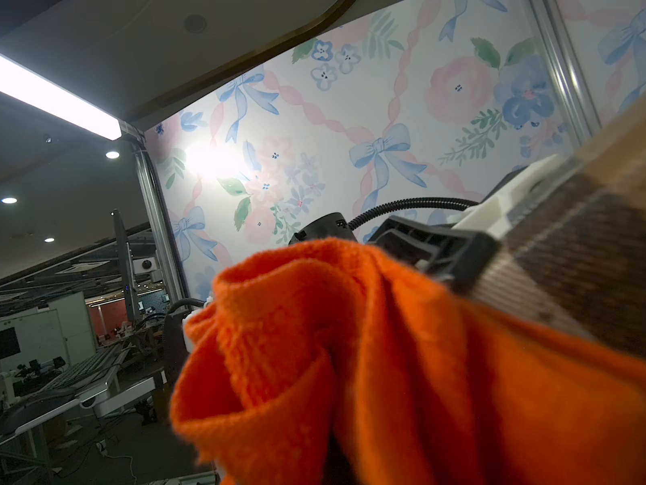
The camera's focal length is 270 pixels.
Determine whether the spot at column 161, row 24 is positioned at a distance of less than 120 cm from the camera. no
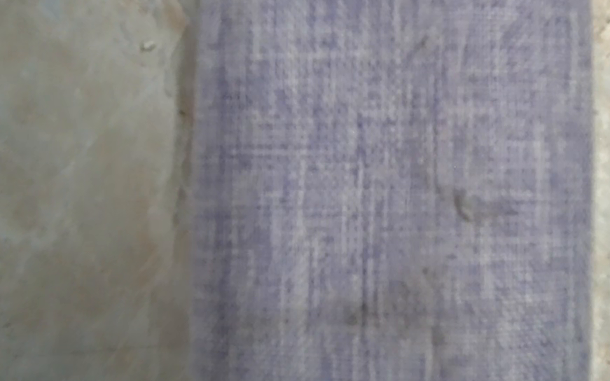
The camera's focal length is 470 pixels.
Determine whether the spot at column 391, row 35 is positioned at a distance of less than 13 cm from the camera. yes
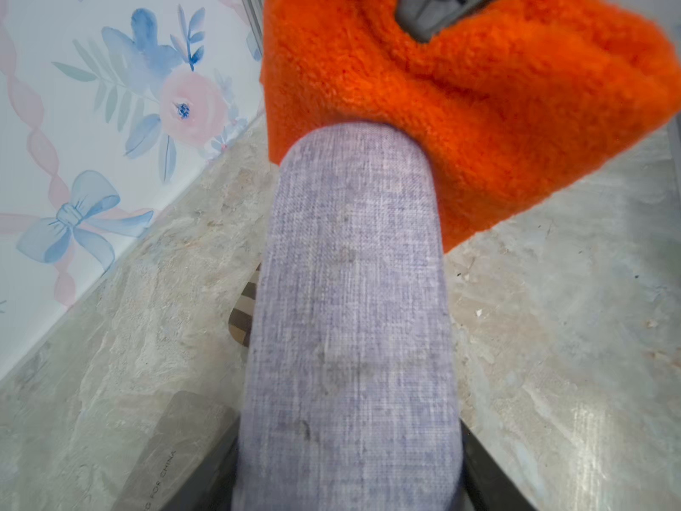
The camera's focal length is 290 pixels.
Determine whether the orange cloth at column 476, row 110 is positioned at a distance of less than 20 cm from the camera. yes
